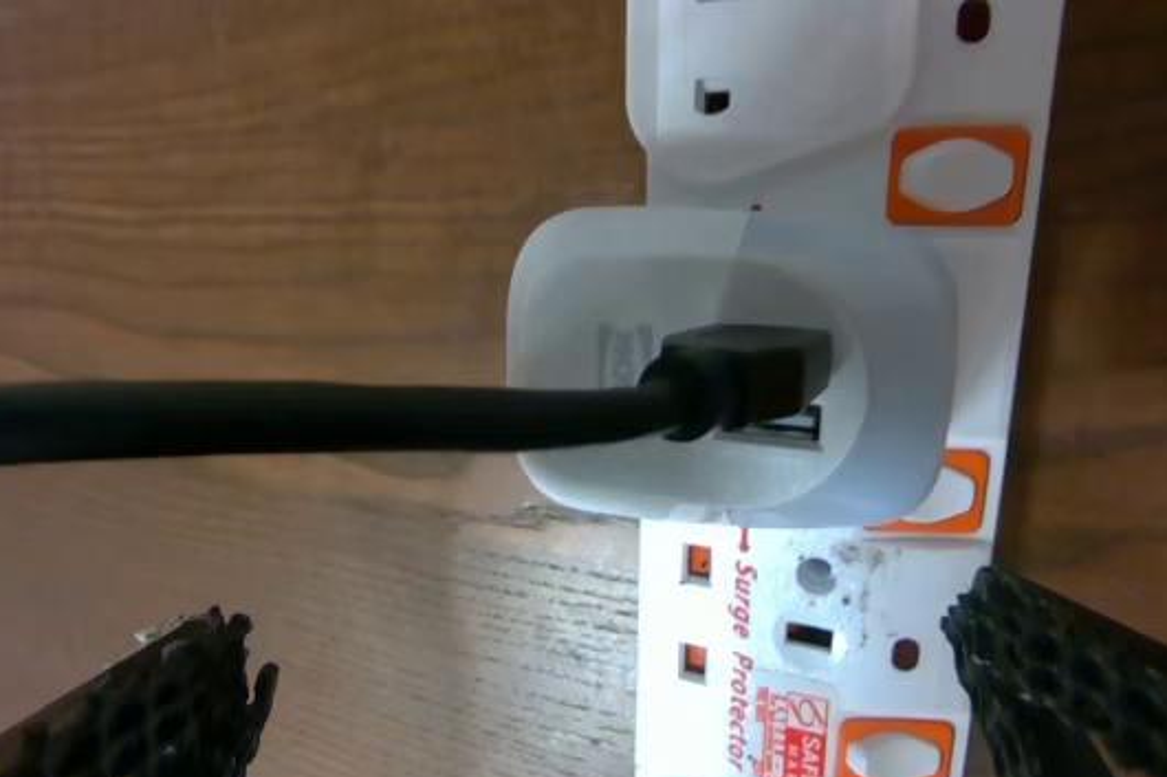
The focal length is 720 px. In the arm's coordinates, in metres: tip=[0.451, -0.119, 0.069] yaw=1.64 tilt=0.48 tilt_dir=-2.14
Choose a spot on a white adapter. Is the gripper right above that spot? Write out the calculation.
White adapter: at (633, 276)
Spot straight below the gripper: (677, 530)
Error right in the picture ~ 0.001 m
Error up in the picture ~ 0.049 m
Picture right, in the arm's axes = (cos(yaw), sin(yaw)) = (cos(1.64), sin(1.64)) = (-0.069, 0.998)
Picture up, in the arm's axes = (-sin(yaw), cos(yaw)) = (-0.998, -0.069)
Move = error right * picture right + error up * picture up = 0.001 * (-0.069, 0.998) + 0.049 * (-0.998, -0.069) = (-0.049, -0.002) m
New position = tip + move = (0.451, -0.119) + (-0.049, -0.002) = (0.402, -0.121) m
Distance to move = sqrt((-0.049)**2 + (-0.002)**2) = 0.049 m
Lined up (within 0.02 m)? 0.049 >= 0.02, so no
